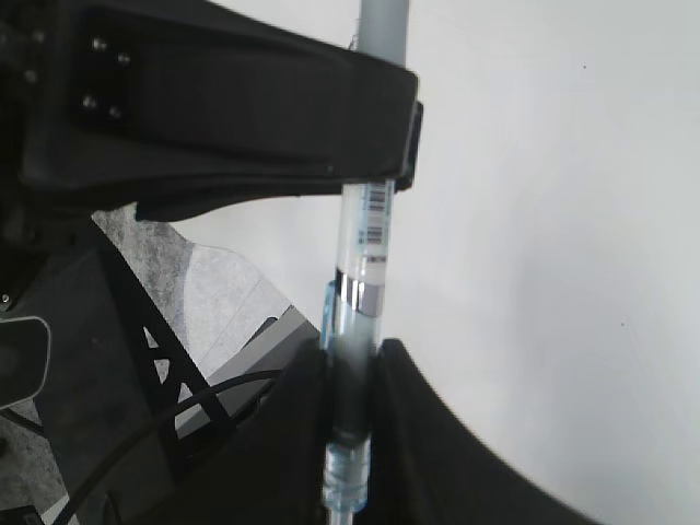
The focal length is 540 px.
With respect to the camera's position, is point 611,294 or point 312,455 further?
point 611,294

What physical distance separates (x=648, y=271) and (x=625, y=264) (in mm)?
13

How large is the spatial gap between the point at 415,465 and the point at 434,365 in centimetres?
29.7

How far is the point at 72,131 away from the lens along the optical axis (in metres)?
0.090

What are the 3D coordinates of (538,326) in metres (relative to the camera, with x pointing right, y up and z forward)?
(0.116, -0.052, 0.336)

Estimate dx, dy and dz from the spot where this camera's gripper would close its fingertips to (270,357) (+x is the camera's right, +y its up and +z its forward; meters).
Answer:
(-0.116, -0.139, 0.649)

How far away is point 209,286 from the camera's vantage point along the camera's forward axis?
1.207 meters

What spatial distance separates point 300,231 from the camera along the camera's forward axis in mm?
395

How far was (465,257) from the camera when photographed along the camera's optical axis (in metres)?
0.352

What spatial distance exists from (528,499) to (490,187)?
0.298 metres

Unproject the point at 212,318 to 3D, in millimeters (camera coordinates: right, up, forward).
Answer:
(-314, -171, 1208)

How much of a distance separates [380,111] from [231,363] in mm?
750

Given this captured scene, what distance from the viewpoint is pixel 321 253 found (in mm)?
390

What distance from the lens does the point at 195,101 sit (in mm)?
93

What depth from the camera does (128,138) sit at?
0.302ft

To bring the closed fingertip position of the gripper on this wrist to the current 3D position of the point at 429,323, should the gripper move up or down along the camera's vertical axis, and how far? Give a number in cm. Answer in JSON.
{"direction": "down", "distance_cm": 2.9}

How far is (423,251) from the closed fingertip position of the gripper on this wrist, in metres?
0.246

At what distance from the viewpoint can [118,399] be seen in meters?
0.452

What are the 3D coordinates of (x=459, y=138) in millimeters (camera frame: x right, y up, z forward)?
(70, 68, 352)

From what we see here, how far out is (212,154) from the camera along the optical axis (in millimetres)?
94

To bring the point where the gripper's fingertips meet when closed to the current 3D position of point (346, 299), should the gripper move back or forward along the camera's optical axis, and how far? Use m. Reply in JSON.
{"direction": "back", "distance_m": 0.018}

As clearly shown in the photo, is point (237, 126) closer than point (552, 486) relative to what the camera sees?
Yes

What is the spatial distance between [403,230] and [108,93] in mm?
286

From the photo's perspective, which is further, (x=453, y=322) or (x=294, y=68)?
(x=453, y=322)

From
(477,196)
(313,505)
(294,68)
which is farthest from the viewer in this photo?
(477,196)

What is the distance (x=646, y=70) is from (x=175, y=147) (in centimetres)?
30.9

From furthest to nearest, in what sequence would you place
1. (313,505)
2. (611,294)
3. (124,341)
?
(124,341), (611,294), (313,505)
